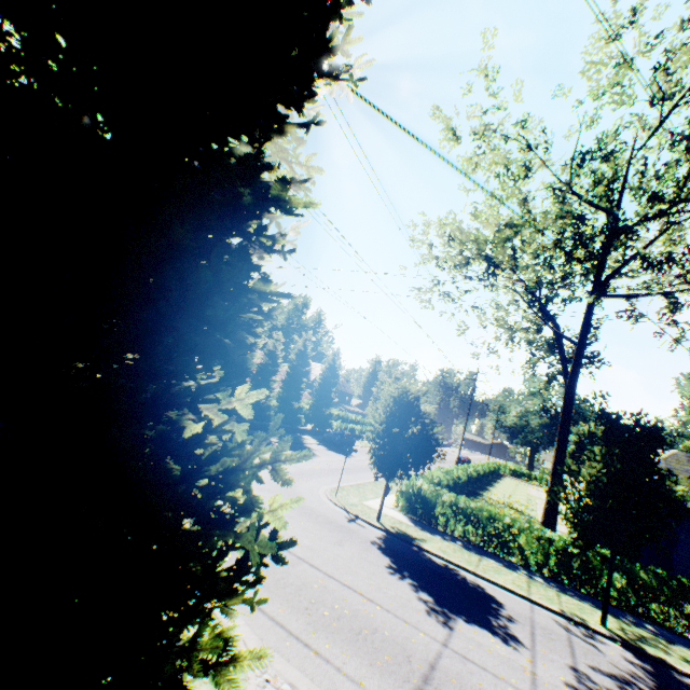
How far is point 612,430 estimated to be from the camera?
11938mm

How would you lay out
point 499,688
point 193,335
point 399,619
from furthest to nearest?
point 399,619 → point 499,688 → point 193,335

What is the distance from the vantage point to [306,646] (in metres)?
6.53

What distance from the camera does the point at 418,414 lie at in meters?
15.7

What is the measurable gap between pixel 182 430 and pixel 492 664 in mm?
9218

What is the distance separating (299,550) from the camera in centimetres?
1036

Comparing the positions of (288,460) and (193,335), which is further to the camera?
(193,335)

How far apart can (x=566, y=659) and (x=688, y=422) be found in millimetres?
74086

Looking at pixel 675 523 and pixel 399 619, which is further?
pixel 675 523

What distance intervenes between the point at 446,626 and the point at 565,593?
293 inches

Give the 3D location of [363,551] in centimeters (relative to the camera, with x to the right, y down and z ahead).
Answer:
(64, 696, 1163)

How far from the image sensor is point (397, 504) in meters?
17.9

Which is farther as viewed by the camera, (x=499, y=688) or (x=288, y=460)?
(x=499, y=688)

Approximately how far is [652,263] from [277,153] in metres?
18.4

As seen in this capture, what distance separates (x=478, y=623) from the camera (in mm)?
9117

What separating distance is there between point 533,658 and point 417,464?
692 centimetres

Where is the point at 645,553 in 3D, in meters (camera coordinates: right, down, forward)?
(17.04, 11.84, 19.58)

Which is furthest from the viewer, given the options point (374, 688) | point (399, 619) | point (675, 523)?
point (675, 523)

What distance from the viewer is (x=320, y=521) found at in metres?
13.3

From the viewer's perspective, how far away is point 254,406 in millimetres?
32312

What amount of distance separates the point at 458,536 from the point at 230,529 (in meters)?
17.3

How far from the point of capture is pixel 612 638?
10375 mm

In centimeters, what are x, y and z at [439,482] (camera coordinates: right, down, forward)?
(597, 870, 2183)
